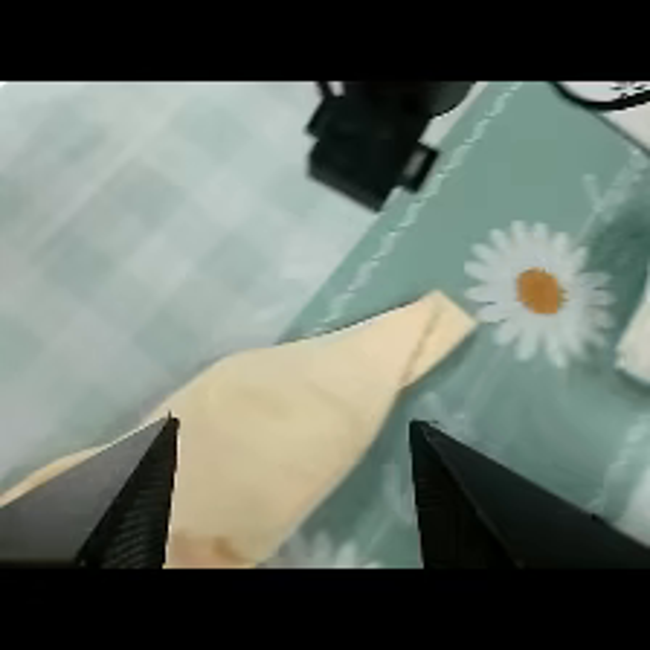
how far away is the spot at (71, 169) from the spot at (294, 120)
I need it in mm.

About 176 millimetres, straight-line.

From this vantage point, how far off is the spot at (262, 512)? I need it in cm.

Its depth is about 46.7 centimetres.

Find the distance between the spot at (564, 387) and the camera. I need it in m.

The camera is 0.526 metres from the spot at (564, 387).

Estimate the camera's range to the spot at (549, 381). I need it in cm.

The camera is 52.6 centimetres from the spot at (549, 381).

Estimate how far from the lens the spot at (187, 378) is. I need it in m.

Its depth is about 0.483 metres.

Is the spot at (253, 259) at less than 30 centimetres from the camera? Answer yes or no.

No

